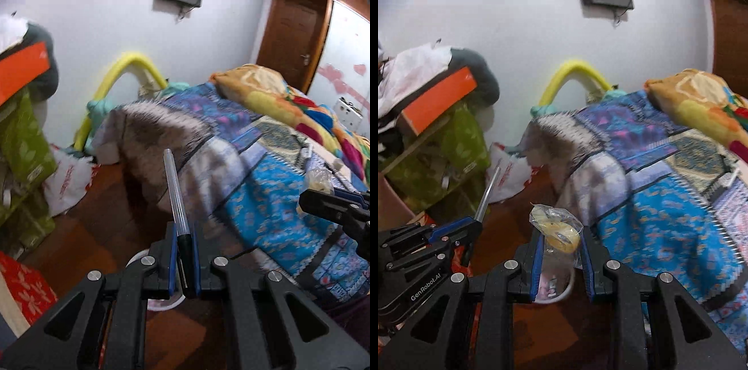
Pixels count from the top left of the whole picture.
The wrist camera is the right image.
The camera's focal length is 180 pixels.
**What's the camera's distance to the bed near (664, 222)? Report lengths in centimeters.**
25.7 centimeters

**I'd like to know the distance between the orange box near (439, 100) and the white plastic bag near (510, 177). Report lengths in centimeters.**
57.1 centimeters

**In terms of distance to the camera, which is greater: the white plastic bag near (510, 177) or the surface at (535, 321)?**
the white plastic bag near (510, 177)

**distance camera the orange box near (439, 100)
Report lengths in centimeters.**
37.0 centimeters

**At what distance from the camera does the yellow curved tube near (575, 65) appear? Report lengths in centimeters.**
91.8 centimeters

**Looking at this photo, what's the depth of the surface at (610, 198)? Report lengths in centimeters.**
31.6 centimeters

